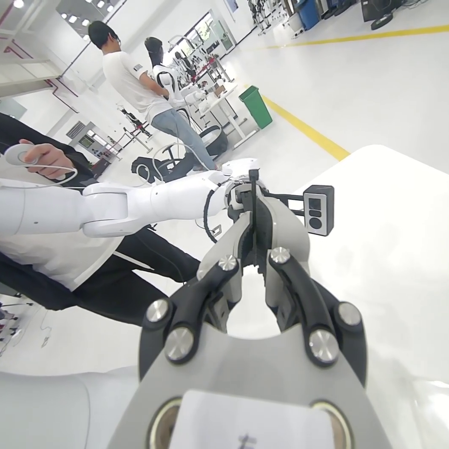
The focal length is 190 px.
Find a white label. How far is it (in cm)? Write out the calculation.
Position in the image: (211, 421)
Endpoints: (177, 419), (329, 419)
Apparent size = 329 - 177 = 152 px
Actual size: about 3.7 cm
Distance from the camera = focal length * actual size / apparent size = 190 * 3.7 / 152 = 4.6 cm
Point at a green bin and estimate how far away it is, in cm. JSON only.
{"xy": [251, 97], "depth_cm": 243.8}
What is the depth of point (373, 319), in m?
0.33
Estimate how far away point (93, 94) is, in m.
5.43
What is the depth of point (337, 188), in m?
0.54
